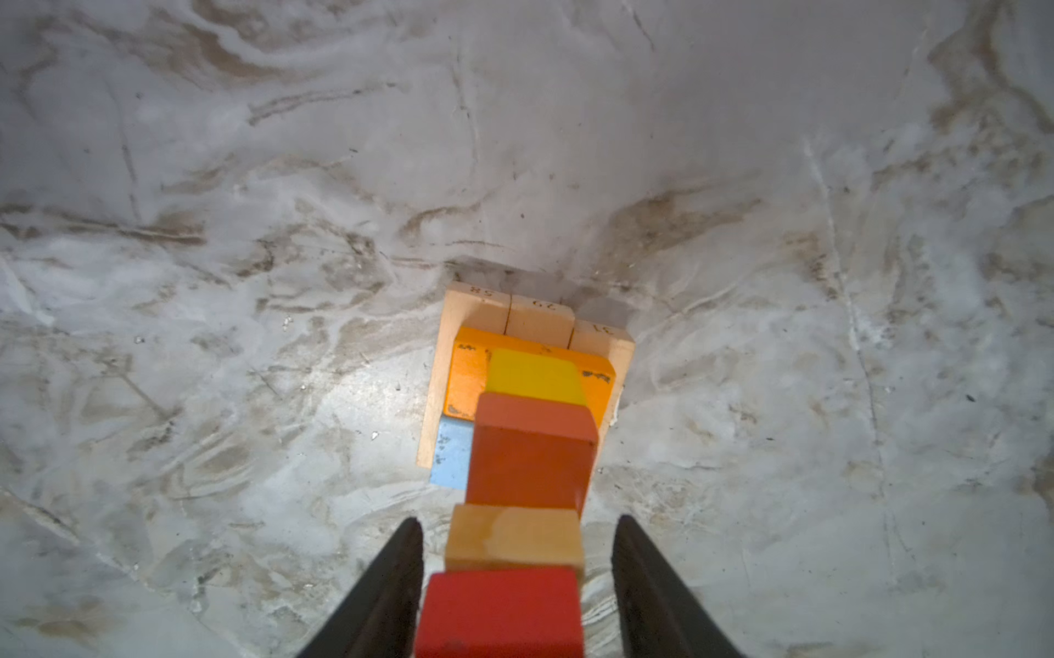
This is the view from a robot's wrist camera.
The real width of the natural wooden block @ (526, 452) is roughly 2.8 centimetres.
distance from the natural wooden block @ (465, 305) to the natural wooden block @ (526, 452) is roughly 6.5 centimetres
